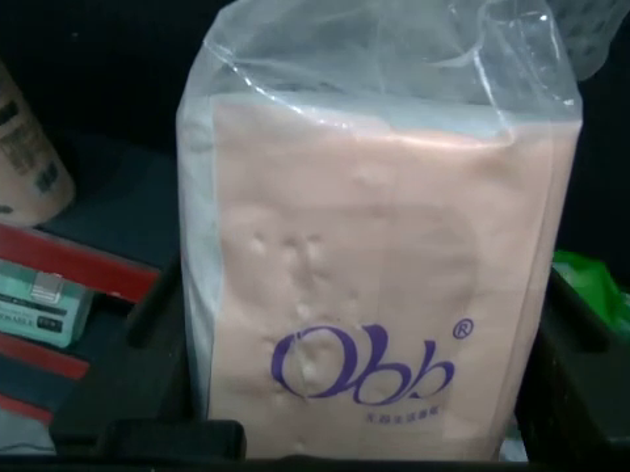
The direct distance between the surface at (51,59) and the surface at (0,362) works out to 91.7 cm.
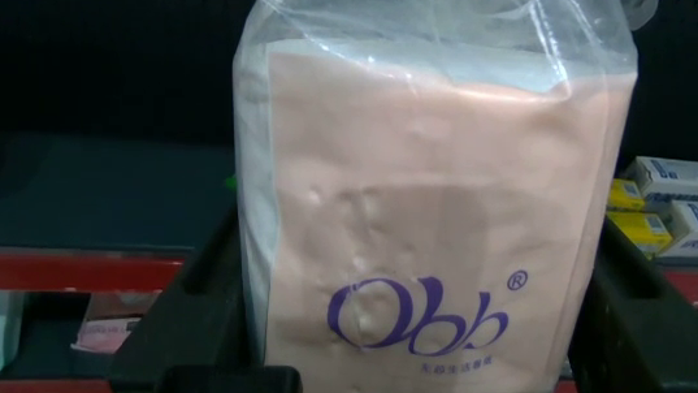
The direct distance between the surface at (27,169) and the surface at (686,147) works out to 74.9 cm.
